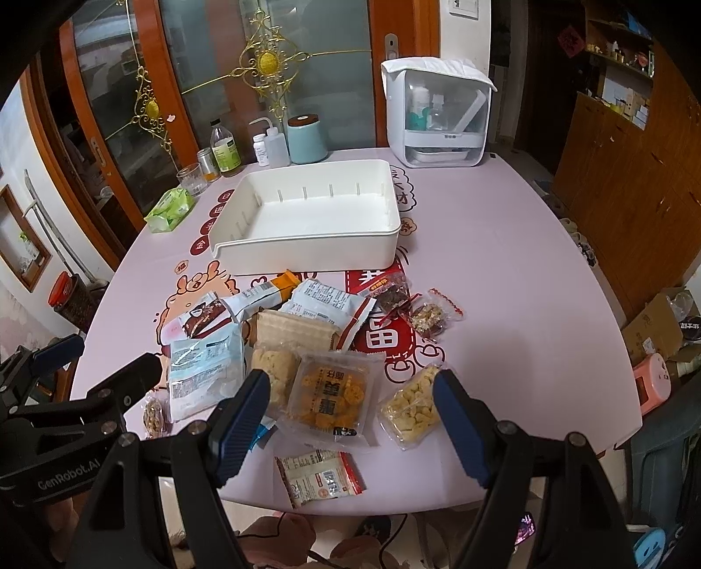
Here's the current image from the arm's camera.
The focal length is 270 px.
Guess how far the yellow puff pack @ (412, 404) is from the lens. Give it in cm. 26.9 cm.
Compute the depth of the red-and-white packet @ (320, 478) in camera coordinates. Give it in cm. 24.1 cm.
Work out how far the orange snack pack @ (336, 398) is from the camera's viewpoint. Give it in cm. 26.9 cm.
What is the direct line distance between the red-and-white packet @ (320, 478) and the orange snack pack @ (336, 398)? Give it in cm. 9.4 cm.
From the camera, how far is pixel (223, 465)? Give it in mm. 66 mm.
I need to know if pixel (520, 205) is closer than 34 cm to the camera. No.
